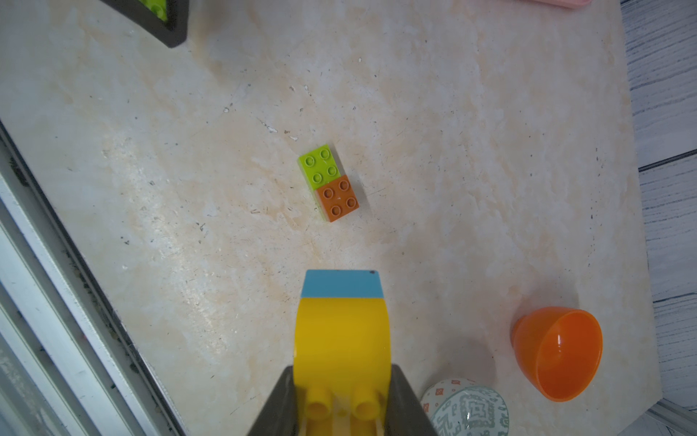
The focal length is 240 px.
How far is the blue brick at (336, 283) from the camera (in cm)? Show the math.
Real span ≈ 3.0 cm
Opposite edges: (303, 283), (381, 284)
Span in pixels = sqrt((381 - 303)^2 + (284 - 283)^2) = 78 px
Distance = focal length * real span / span in pixels = 240 * 3.0 / 78 = 9.2 cm
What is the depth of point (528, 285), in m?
0.345
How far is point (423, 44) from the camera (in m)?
0.269
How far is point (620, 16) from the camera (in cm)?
34.0
